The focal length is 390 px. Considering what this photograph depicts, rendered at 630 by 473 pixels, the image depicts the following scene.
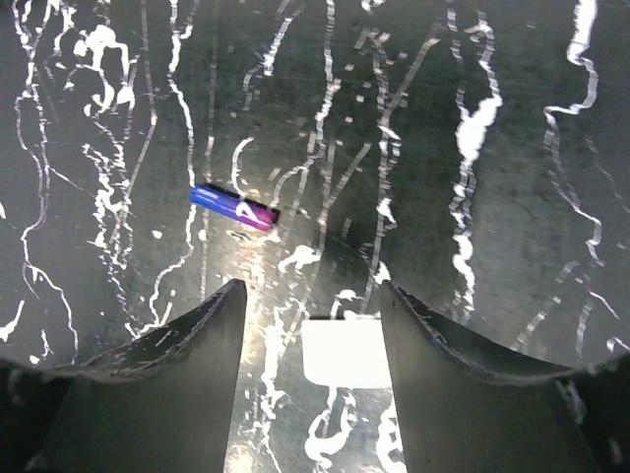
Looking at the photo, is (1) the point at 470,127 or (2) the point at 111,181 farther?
(2) the point at 111,181

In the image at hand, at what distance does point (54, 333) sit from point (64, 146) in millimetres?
115

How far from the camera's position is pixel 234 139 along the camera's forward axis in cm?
19.3

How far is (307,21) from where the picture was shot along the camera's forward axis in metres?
0.18

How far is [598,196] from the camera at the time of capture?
16.8 centimetres

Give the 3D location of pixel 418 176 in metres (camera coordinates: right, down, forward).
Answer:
(0.047, -0.030, 0.180)

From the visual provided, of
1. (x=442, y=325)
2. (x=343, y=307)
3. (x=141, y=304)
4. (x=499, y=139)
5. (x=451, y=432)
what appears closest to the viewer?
(x=451, y=432)

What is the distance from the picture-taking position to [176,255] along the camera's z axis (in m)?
0.21

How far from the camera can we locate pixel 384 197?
0.18m

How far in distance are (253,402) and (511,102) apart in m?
0.20

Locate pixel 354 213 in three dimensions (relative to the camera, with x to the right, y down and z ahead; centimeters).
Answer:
(1.8, -1.3, 18.9)

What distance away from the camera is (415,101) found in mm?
175

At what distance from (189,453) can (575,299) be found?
176mm

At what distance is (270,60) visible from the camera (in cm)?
18.3

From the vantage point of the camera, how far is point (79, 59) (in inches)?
7.90

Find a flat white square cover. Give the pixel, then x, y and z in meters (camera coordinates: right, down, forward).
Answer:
(342, 353), at (0.012, 0.058, 0.200)

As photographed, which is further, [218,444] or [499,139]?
[499,139]

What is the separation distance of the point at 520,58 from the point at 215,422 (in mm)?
181
